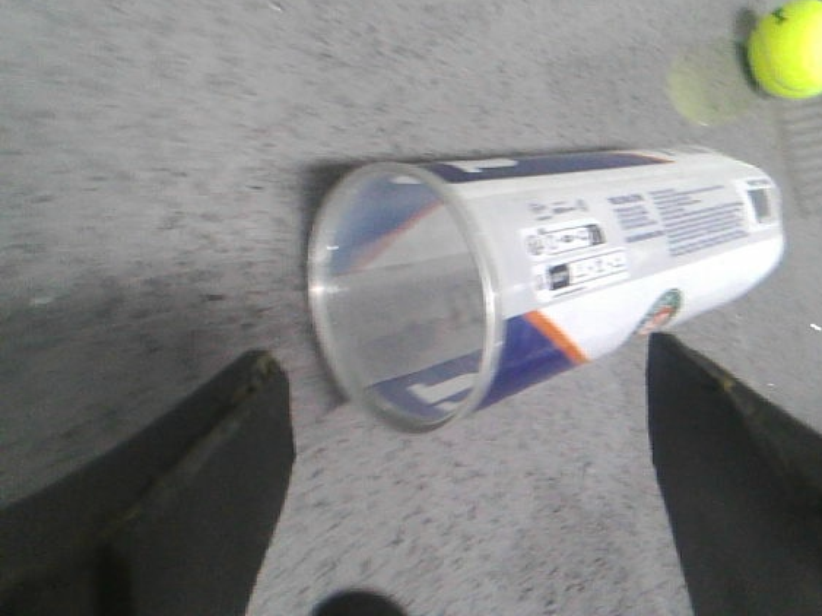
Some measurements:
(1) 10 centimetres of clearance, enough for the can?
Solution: yes
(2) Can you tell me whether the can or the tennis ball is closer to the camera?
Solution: the can
